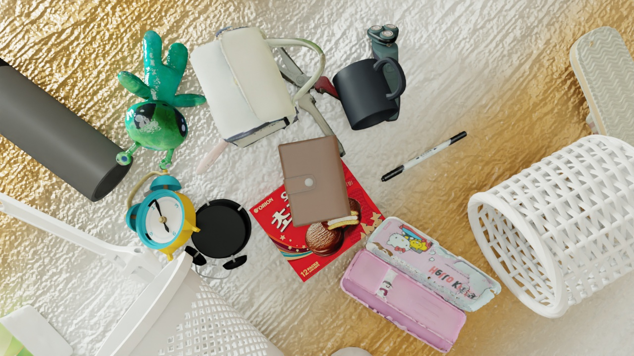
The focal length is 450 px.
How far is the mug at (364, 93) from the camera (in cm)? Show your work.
Edge pixels: (340, 102), (405, 76)
Actual span: about 9.7 cm
Span in pixels = sqrt((405 - 340)^2 + (102 - 76)^2) = 70 px
Depth = focal length * actual span / span in pixels = 450 * 9.7 / 70 = 62.4 cm
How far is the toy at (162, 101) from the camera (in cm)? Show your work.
Edge pixels: (172, 44), (169, 167)
Actual span: about 17.3 cm
Span in pixels = sqrt((172 - 169)^2 + (167 - 44)^2) = 123 px
Depth = focal length * actual span / span in pixels = 450 * 17.3 / 123 = 63.3 cm
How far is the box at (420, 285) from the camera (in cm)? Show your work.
Edge pixels: (371, 234), (484, 305)
Actual span: about 20.0 cm
Span in pixels = sqrt((484 - 371)^2 + (305 - 234)^2) = 133 px
Depth = focal length * actual span / span in pixels = 450 * 20.0 / 133 = 67.7 cm
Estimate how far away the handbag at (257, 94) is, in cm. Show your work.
Edge pixels: (190, 61), (325, 61)
Actual span: about 18.8 cm
Span in pixels = 325 - 190 = 135 px
Depth = focal length * actual span / span in pixels = 450 * 18.8 / 135 = 62.7 cm
